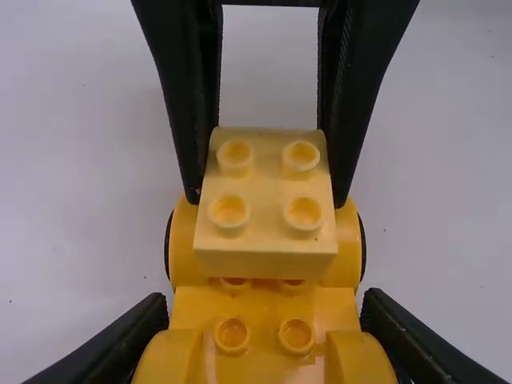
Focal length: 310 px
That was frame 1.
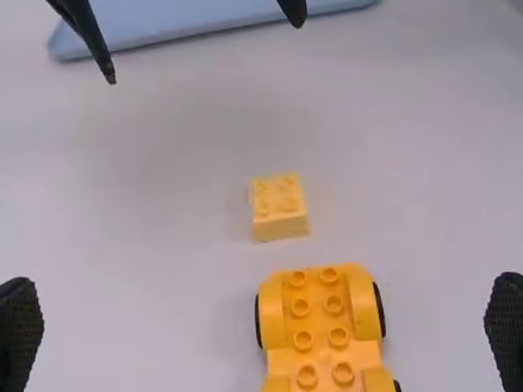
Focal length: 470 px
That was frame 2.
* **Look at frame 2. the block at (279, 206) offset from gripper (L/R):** right: 0.4 inches
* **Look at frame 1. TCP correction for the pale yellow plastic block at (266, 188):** right: 0.0 inches, up: 1.5 inches
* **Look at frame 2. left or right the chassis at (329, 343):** right
